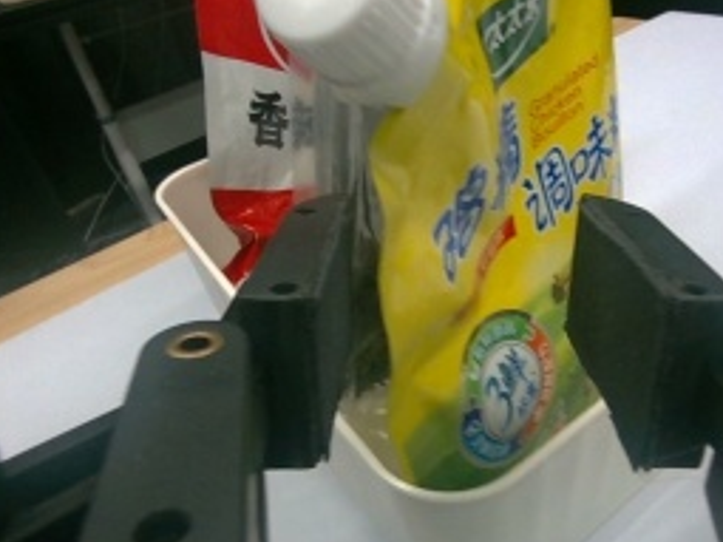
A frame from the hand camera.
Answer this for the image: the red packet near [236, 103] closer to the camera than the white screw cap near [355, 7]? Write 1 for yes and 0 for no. 0
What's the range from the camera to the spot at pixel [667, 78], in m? Approx. 0.511 m
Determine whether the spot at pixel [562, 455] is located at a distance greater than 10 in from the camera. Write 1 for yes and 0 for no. 0
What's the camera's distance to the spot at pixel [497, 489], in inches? Approx. 5.7 in
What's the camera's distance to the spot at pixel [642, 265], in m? Approx. 0.083 m
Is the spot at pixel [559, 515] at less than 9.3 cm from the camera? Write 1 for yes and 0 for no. 0
